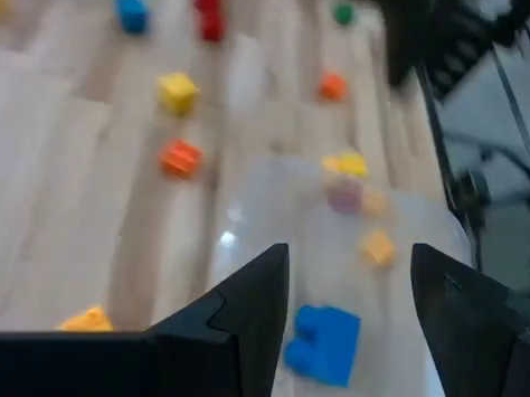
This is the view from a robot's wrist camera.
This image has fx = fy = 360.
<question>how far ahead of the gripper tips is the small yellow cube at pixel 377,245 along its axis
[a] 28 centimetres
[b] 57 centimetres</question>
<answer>[a]</answer>
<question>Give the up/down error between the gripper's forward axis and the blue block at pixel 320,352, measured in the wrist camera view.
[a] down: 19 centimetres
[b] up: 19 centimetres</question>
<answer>[a]</answer>
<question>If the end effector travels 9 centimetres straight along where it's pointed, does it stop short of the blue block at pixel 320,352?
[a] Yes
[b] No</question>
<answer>[a]</answer>
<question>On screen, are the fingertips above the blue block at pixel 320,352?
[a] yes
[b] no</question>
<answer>[a]</answer>
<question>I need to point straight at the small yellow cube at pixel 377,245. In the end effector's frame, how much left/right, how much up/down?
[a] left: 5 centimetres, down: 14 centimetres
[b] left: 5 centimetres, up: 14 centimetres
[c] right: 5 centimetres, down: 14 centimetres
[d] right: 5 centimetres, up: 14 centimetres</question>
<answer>[c]</answer>
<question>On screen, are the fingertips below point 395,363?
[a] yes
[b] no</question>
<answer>[b]</answer>
